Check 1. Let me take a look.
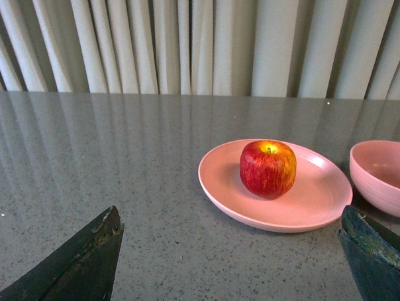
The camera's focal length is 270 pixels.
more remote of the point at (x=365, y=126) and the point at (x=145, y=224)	point at (x=365, y=126)
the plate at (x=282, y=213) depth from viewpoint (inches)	12
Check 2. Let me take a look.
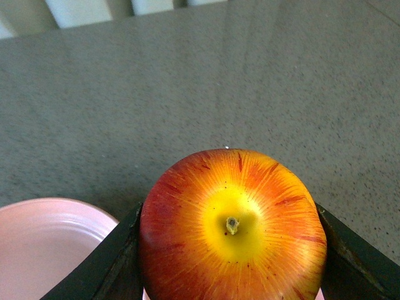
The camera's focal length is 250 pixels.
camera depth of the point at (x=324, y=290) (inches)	3
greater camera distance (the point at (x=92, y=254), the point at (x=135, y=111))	point at (x=135, y=111)
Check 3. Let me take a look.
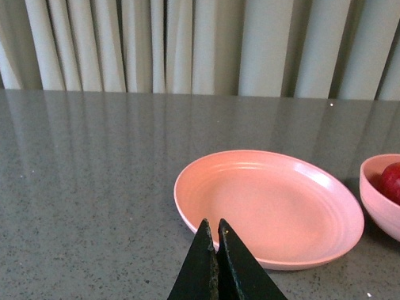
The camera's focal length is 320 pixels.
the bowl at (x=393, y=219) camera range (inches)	12
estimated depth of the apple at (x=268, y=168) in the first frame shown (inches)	12
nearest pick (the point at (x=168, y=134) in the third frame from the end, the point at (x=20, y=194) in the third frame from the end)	point at (x=20, y=194) in the third frame from the end
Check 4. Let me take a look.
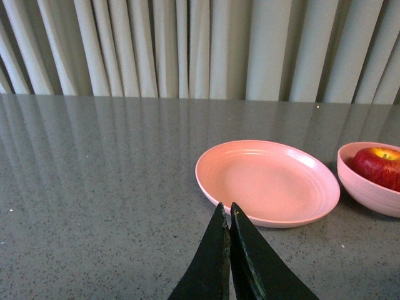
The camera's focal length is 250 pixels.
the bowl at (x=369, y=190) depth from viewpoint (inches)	11
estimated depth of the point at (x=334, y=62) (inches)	27
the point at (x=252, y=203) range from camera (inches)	13
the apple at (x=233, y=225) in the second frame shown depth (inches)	3
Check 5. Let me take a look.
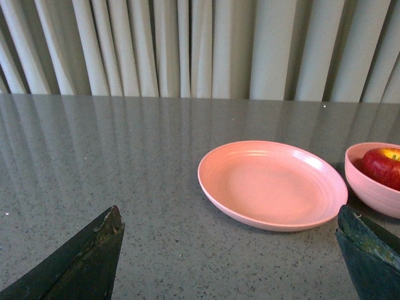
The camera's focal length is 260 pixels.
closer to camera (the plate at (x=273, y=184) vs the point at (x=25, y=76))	plate at (x=273, y=184)
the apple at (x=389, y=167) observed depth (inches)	12
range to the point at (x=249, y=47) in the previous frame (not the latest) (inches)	27
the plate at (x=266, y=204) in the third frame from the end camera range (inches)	14
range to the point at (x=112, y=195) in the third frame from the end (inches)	15
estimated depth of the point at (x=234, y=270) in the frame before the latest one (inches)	3
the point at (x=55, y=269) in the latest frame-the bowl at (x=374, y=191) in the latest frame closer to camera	point at (x=55, y=269) in the latest frame
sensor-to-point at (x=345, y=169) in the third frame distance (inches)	18
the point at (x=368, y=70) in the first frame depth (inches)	27
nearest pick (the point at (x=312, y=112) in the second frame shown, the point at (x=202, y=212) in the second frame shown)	point at (x=202, y=212) in the second frame shown
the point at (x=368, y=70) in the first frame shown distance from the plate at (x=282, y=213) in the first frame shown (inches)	23
